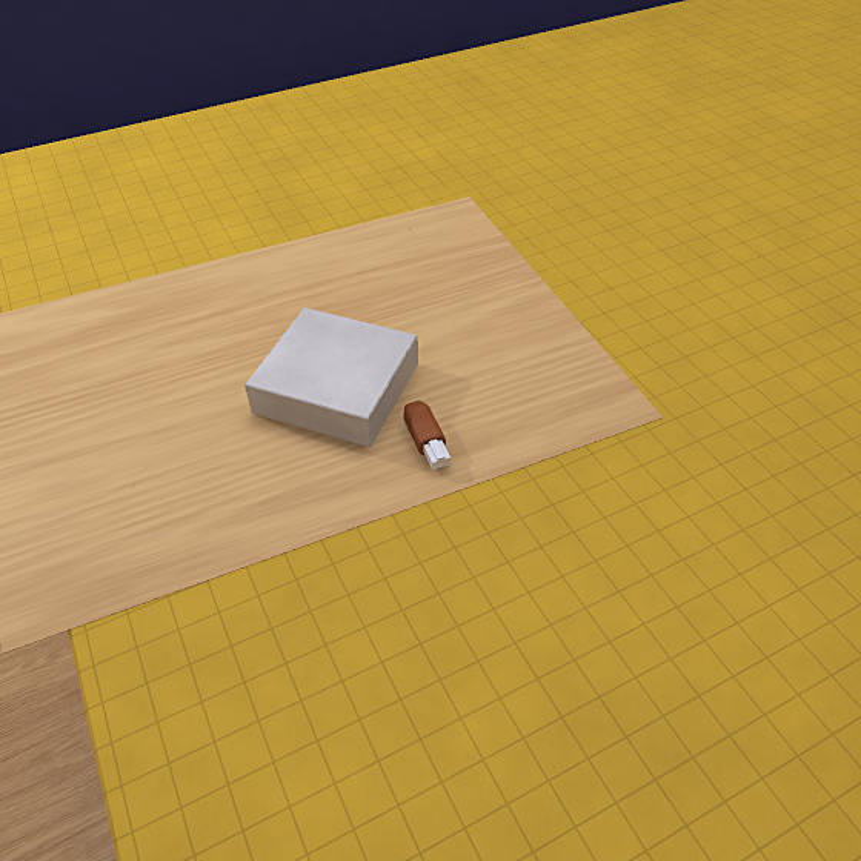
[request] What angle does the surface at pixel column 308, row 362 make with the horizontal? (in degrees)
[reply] 0 degrees
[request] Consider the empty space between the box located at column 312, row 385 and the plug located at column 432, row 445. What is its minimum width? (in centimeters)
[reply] 1.0 centimeters
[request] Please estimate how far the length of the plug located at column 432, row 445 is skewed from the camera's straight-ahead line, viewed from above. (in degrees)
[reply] 20 degrees
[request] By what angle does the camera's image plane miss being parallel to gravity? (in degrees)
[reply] 48 degrees
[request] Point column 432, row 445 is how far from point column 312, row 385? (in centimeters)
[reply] 8.4 centimeters
